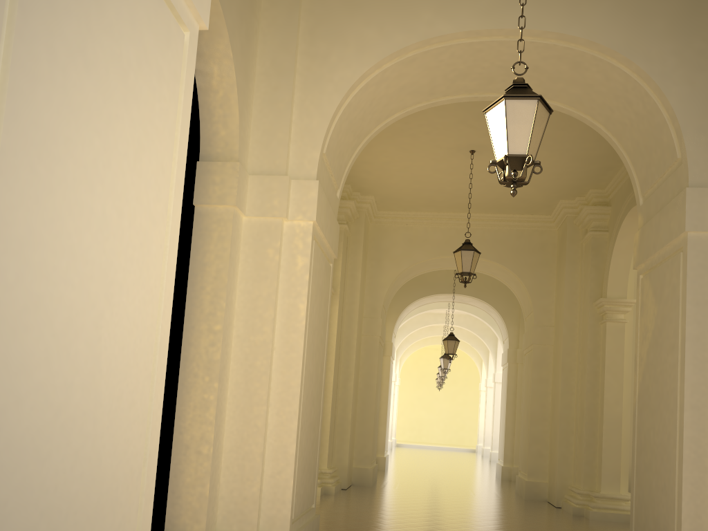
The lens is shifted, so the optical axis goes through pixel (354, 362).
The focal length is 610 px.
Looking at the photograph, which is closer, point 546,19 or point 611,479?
point 546,19

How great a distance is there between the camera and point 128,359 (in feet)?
8.46

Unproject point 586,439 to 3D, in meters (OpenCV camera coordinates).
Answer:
(4.64, 1.54, 12.07)

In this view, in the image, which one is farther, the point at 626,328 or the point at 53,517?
the point at 626,328

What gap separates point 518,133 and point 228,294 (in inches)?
118

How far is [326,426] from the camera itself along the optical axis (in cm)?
1273

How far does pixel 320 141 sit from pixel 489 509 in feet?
26.5

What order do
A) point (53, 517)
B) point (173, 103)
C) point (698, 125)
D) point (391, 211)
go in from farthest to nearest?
point (391, 211) > point (698, 125) > point (173, 103) > point (53, 517)

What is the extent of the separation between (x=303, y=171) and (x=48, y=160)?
14.7 feet

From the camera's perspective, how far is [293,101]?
248 inches

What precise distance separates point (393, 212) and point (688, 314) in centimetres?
974

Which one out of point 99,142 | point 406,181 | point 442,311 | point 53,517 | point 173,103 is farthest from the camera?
point 442,311

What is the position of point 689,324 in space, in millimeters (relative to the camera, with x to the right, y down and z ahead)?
(3120, -348, 5628)

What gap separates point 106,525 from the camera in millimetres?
2478

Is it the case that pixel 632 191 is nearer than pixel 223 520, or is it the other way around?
pixel 223 520

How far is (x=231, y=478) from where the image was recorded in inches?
233

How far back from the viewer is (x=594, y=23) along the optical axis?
6010mm

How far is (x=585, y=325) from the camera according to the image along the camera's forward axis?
494 inches

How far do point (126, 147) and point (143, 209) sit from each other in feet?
0.89

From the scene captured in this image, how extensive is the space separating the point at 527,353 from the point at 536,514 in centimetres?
469

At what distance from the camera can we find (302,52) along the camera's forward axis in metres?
6.35

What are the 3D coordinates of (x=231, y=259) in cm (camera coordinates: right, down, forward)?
(-119, -100, 589)

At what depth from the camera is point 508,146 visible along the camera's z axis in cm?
430
